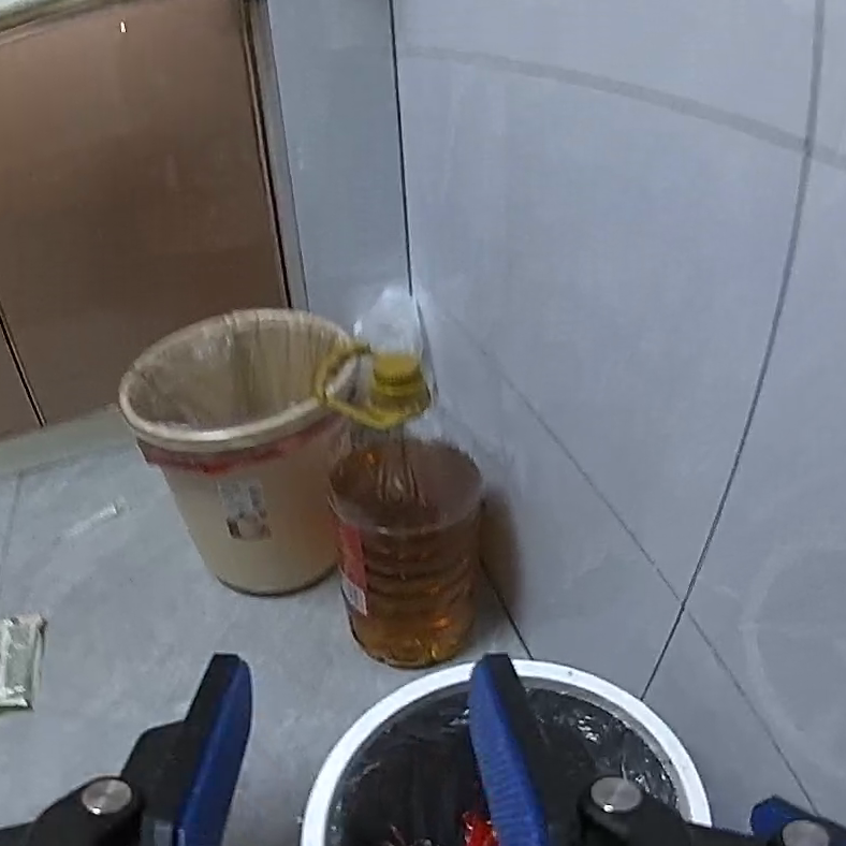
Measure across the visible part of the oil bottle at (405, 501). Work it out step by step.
Actual size ≈ 14.5 cm
Edges: (332, 510), (482, 492)
Size in the image = √((482 - 332)² + (510 - 492)²) = 151 px
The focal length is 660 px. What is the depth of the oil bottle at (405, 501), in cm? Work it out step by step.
Depth = focal length · actual size / size in the image = 660 · 14.5 / 151 = 63.4 cm
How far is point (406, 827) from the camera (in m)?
0.45
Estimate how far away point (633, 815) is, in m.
0.07
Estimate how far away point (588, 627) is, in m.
0.57
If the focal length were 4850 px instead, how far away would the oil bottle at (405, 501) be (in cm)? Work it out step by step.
Depth = focal length · actual size / size in the image = 4850 · 14.5 / 151 = 465.7 cm
